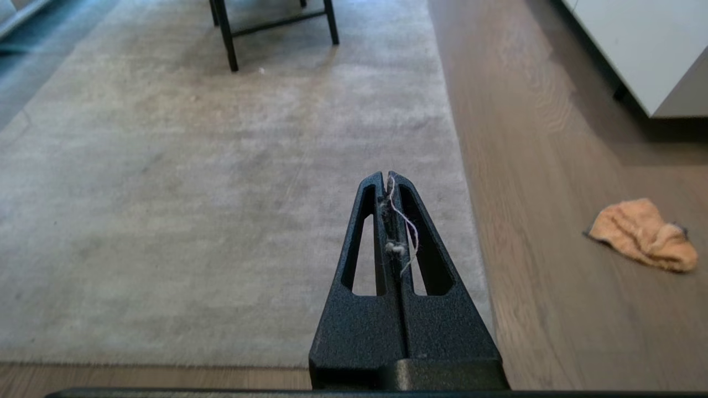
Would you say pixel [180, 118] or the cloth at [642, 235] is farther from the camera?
pixel [180, 118]
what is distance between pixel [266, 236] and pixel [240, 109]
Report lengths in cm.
50.7 centimetres
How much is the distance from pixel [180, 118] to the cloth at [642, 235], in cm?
130.5 centimetres
